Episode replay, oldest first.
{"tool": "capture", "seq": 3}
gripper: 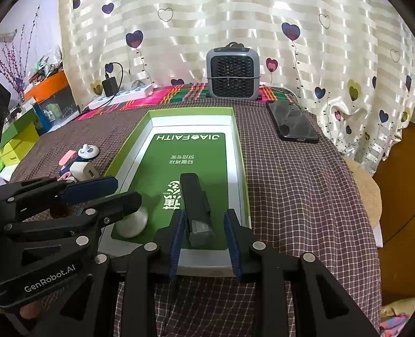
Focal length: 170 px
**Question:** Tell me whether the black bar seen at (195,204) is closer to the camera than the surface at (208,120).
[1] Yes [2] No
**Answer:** 1

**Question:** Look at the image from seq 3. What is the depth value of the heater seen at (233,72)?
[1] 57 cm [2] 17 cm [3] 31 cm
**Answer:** 3

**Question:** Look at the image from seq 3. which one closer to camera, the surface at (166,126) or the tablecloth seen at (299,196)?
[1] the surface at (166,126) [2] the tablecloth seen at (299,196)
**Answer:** 2

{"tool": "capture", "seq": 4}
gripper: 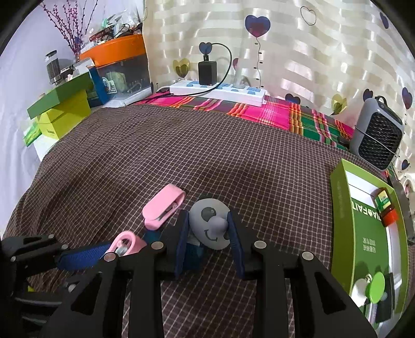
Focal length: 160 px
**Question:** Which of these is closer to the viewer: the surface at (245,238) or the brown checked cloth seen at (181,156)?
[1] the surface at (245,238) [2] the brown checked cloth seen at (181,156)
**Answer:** 1

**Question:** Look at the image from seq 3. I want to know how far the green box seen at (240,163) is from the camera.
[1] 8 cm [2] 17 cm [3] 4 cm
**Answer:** 2

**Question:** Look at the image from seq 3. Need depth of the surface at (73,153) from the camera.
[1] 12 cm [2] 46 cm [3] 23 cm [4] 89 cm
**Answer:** 3

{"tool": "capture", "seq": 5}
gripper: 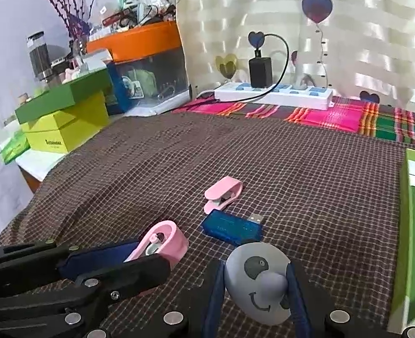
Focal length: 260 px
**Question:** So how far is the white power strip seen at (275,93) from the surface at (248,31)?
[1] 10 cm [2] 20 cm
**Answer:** 2

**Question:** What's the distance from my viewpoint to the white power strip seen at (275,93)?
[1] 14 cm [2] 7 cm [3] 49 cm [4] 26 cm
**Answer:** 3

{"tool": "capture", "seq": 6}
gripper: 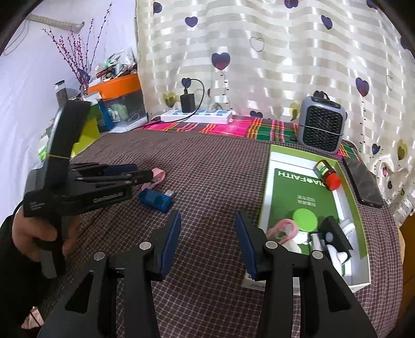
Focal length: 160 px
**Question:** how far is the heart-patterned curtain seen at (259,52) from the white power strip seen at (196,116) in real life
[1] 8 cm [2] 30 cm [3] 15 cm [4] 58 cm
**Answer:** 2

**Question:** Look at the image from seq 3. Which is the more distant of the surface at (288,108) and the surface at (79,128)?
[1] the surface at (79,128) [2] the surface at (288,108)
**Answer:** 1

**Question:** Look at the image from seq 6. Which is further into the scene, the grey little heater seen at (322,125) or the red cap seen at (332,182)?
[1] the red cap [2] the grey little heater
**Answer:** 2

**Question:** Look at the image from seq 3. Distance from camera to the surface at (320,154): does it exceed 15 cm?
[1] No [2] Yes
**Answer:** 2

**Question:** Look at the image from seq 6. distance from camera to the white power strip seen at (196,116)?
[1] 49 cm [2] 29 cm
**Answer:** 1

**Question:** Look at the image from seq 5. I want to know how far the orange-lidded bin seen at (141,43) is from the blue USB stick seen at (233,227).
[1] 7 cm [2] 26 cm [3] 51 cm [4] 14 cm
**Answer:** 3

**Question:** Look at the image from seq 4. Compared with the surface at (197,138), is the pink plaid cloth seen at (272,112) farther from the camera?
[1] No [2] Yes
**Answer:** 2

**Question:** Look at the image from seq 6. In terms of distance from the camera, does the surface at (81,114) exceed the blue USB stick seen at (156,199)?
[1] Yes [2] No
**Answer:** 2

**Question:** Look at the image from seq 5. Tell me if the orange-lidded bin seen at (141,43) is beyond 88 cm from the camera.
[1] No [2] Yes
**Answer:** 1

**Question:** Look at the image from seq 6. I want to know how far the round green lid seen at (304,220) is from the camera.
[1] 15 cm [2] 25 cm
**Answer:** 1

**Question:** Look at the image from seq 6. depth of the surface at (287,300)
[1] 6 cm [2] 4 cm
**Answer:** 2

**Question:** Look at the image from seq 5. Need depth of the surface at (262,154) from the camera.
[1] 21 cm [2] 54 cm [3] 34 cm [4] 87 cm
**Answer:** 3

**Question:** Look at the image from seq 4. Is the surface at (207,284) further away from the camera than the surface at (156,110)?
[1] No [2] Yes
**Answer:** 1

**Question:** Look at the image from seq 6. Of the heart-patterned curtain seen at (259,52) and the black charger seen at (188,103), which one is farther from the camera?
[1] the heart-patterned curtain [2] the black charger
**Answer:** 2

